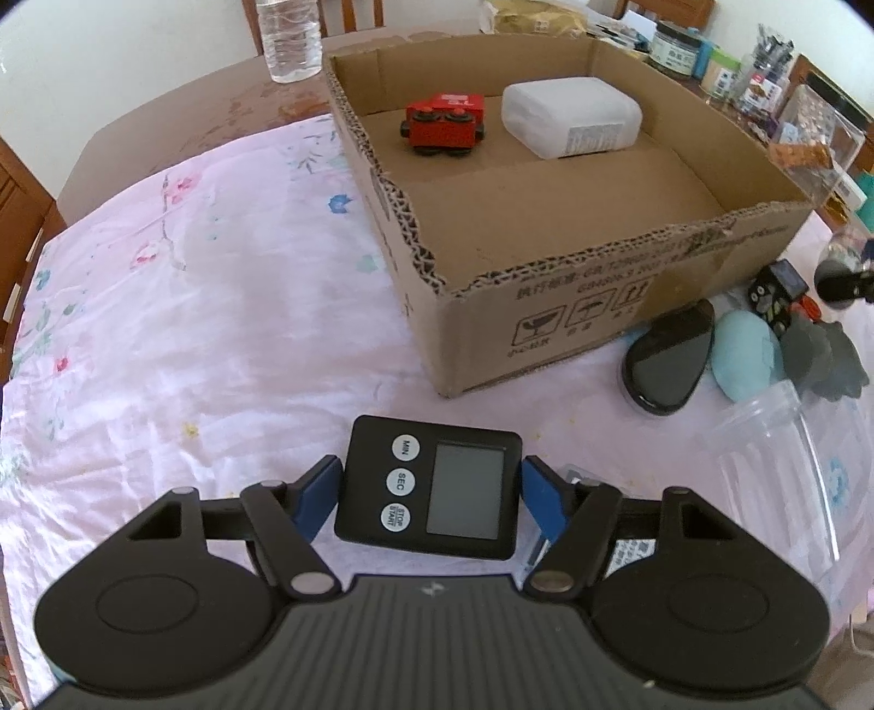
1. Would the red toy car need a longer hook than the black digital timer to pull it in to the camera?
yes
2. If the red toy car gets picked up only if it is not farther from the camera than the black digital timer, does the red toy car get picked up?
no
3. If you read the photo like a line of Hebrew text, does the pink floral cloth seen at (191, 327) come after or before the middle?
after
